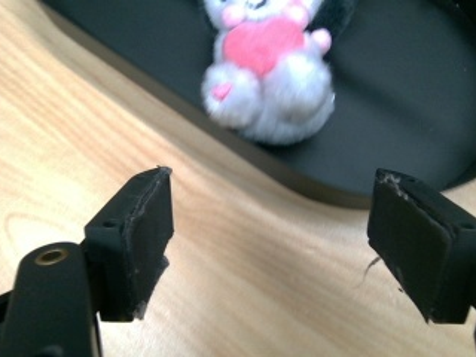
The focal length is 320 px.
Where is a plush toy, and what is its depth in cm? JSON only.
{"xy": [268, 94], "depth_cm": 14.1}
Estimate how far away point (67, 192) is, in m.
0.162
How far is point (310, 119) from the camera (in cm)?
14.7
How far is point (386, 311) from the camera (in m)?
0.145
